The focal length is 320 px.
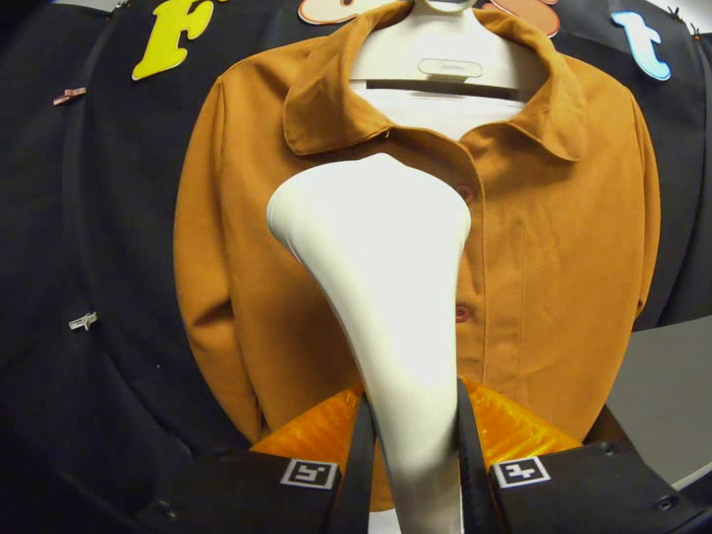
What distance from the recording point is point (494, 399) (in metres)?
0.11

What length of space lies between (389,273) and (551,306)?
18.0 centimetres

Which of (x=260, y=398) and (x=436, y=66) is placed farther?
(x=260, y=398)

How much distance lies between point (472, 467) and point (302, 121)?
0.23 metres

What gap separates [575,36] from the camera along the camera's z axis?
1.401 ft

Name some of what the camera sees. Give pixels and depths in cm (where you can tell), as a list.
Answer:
- white plastic hanger (447, 60)
- orange shirt (547, 253): 20.9 cm
- glossy cream-white garment steamer (391, 272): 11.3 cm

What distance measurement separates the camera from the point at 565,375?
23.4 centimetres

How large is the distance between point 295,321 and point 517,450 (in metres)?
0.18

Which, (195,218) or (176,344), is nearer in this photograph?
(195,218)

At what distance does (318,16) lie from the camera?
0.48 m

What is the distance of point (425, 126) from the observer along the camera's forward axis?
18.9 cm

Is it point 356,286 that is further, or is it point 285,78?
point 285,78

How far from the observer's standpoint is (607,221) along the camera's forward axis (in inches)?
7.70

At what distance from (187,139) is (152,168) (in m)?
0.11

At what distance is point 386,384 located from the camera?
110 millimetres

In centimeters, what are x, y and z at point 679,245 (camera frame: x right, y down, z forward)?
(96.8, -5.6, 60.7)

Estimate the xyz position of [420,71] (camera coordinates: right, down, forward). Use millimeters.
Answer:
(39, -159, 187)

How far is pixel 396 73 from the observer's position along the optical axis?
0.623ft
